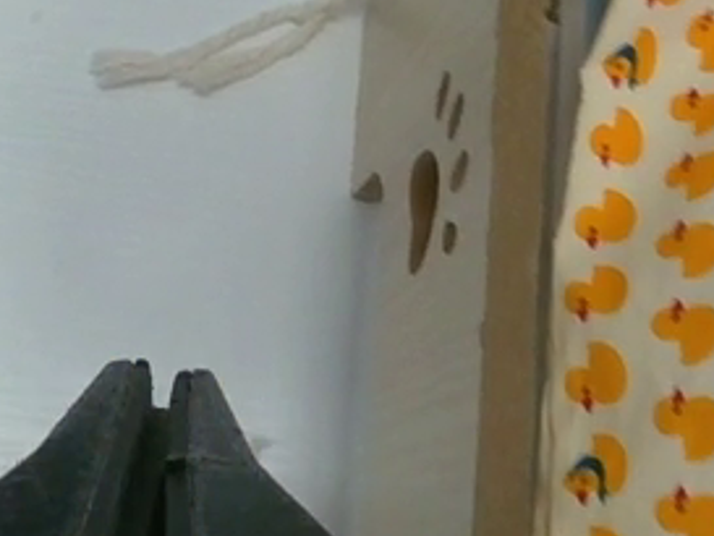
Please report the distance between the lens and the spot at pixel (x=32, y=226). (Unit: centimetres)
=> About 38.3 cm from the camera.
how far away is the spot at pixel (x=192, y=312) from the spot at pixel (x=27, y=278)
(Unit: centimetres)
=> Looks like 5.8 cm.
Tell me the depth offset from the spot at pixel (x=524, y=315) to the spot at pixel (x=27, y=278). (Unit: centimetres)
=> The spot at pixel (x=27, y=278) sits 11.8 cm further back.
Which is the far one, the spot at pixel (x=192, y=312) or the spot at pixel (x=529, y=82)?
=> The spot at pixel (x=192, y=312) sits farther back.
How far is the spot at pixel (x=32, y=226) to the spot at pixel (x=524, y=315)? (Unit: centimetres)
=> Somewhere around 19.5 cm.
